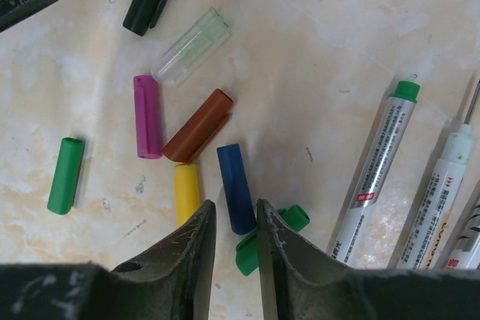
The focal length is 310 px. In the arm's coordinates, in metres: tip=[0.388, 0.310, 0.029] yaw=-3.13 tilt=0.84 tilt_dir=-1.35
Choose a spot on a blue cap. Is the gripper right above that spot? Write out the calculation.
Blue cap: at (241, 213)
Going straight down, the gripper lands at: (236, 206)
Error right in the image ~ 0.002 m
Error up in the image ~ -0.004 m
Image right, in the arm's axes = (cos(yaw), sin(yaw)) = (cos(-3.13), sin(-3.13)) = (-1.000, -0.012)
Image up, in the arm's axes = (-sin(yaw), cos(yaw)) = (0.012, -1.000)
Move = error right * image right + error up * image up = 0.002 * (-1.000, -0.012) + (-0.004) * (0.012, -1.000) = (-0.002, 0.004) m
New position = tip + move = (0.388, 0.310) + (-0.002, 0.004) = (0.386, 0.314) m
Distance to move = sqrt((-0.002)**2 + 0.004**2) = 0.004 m
Lined up (within 0.02 m)? 0.004 < 0.02, so yes
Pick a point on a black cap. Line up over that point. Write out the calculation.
Black cap: at (137, 20)
Going straight down, the gripper lands at: (236, 206)
Error right in the image ~ -0.049 m
Error up in the image ~ 0.089 m
Image right, in the arm's axes = (cos(yaw), sin(yaw)) = (cos(-3.13), sin(-3.13)) = (-1.000, -0.012)
Image up, in the arm's axes = (-sin(yaw), cos(yaw)) = (0.012, -1.000)
Move = error right * image right + error up * image up = -0.049 * (-1.000, -0.012) + 0.089 * (0.012, -1.000) = (0.050, -0.088) m
New position = tip + move = (0.388, 0.310) + (0.050, -0.088) = (0.438, 0.222) m
Distance to move = sqrt(0.050**2 + (-0.088)**2) = 0.101 m
Lined up to begin with (within 0.02 m)? 0.101 >= 0.02, so no
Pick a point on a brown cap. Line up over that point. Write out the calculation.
Brown cap: at (201, 128)
Going straight down, the gripper lands at: (236, 206)
Error right in the image ~ -0.018 m
Error up in the image ~ 0.036 m
Image right, in the arm's axes = (cos(yaw), sin(yaw)) = (cos(-3.13), sin(-3.13)) = (-1.000, -0.012)
Image up, in the arm's axes = (-sin(yaw), cos(yaw)) = (0.012, -1.000)
Move = error right * image right + error up * image up = -0.018 * (-1.000, -0.012) + 0.036 * (0.012, -1.000) = (0.018, -0.036) m
New position = tip + move = (0.388, 0.310) + (0.018, -0.036) = (0.406, 0.274) m
Distance to move = sqrt(0.018**2 + (-0.036)**2) = 0.040 m
Lined up to begin with (within 0.02 m)? 0.040 >= 0.02, so no
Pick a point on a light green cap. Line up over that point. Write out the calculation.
Light green cap: at (407, 89)
Going straight down, the gripper lands at: (236, 206)
Error right in the image ~ 0.073 m
Error up in the image ~ 0.052 m
Image right, in the arm's axes = (cos(yaw), sin(yaw)) = (cos(-3.13), sin(-3.13)) = (-1.000, -0.012)
Image up, in the arm's axes = (-sin(yaw), cos(yaw)) = (0.012, -1.000)
Move = error right * image right + error up * image up = 0.073 * (-1.000, -0.012) + 0.052 * (0.012, -1.000) = (-0.072, -0.053) m
New position = tip + move = (0.388, 0.310) + (-0.072, -0.053) = (0.316, 0.257) m
Distance to move = sqrt((-0.072)**2 + (-0.053)**2) = 0.089 m
Lined up to begin with (within 0.02 m)? 0.089 >= 0.02, so no
